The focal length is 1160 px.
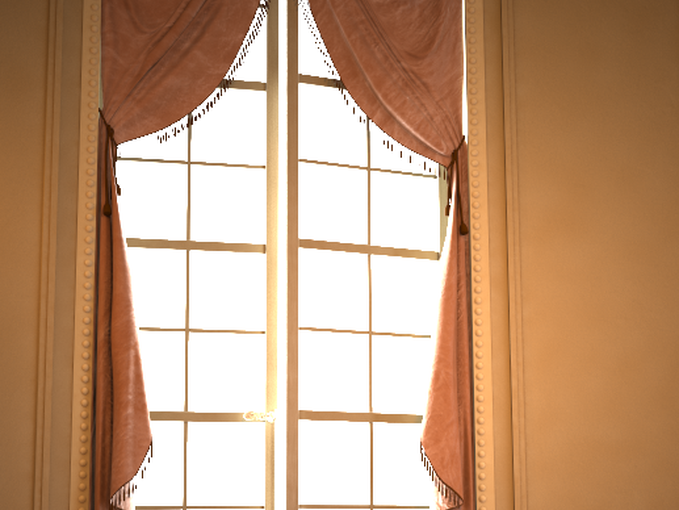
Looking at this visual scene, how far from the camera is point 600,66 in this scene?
14.1ft

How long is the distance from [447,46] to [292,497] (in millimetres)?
1733

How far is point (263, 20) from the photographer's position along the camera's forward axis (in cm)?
433

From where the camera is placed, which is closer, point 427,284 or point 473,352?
point 473,352

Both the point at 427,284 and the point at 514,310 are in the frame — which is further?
the point at 427,284

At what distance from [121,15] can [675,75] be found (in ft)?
6.46

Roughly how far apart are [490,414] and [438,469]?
29 centimetres

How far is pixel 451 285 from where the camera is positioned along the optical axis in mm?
4058

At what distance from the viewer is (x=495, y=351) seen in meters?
4.08

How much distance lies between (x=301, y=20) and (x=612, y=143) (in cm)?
123

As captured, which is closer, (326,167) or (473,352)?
(473,352)

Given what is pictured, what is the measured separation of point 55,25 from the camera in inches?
159

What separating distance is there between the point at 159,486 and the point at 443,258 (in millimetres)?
1280

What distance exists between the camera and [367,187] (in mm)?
4379

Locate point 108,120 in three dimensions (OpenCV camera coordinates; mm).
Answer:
(-782, -451, 4049)

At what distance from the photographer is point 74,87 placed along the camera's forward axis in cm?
403

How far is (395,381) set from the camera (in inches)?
167

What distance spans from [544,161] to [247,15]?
1186mm

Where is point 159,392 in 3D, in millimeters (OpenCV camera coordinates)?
(-636, 485, 4111)

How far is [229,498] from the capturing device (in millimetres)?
4060

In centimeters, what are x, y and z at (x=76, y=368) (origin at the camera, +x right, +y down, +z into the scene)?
(-85, 37, 380)
